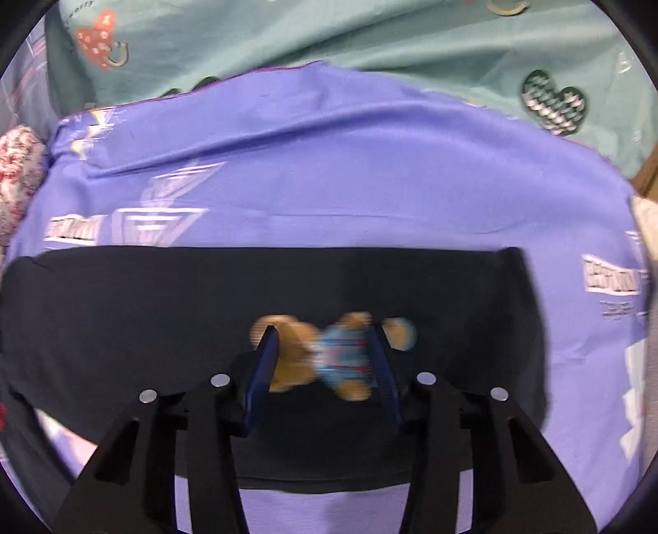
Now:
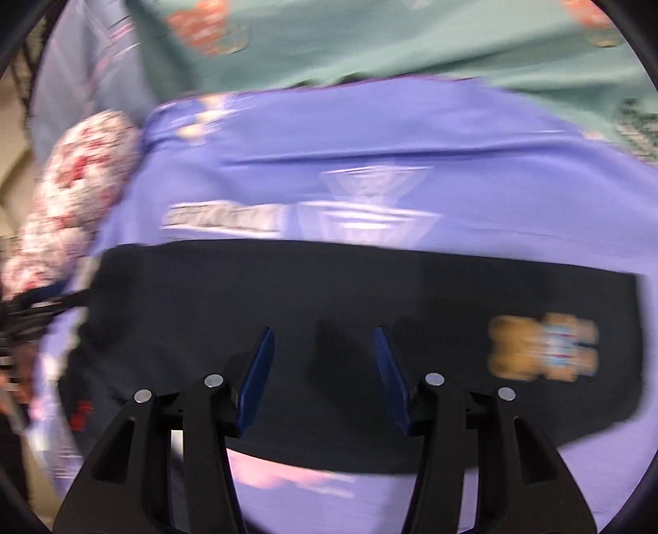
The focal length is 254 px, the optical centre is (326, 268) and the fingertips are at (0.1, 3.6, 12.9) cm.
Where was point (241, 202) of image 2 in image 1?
[86, 214]
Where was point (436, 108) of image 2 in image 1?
[270, 98]
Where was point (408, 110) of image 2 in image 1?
[242, 105]
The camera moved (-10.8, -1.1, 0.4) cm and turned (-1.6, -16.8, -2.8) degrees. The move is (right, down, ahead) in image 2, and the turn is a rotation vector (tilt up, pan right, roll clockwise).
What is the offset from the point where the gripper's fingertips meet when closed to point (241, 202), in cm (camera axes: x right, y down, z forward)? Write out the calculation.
Same point in image 1: (86, 214)
Lens distortion: too large to triangulate
Depth by eye ≈ 23.7 cm
Right of the camera ≈ -8.4 cm
Down from the camera ≈ -6.6 cm
Offset = (right, down, depth) − fingertips = (-8.4, -6.6, 23.7) − (0.1, 3.6, 12.9) = (-8.5, -10.2, 10.8) cm
Between the fingers? no
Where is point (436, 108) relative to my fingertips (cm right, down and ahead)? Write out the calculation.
Same point in image 1: (270, 98)
Lens distortion: too large to triangulate
Depth by eye ≈ 21.2 cm
Right of the camera ≈ 11.8 cm
Down from the camera ≈ -17.1 cm
Offset = (right, down, depth) − fingertips = (11.8, -17.1, 21.2) − (0.1, 3.6, 12.9) = (11.7, -20.7, 8.3) cm
Between the fingers? no
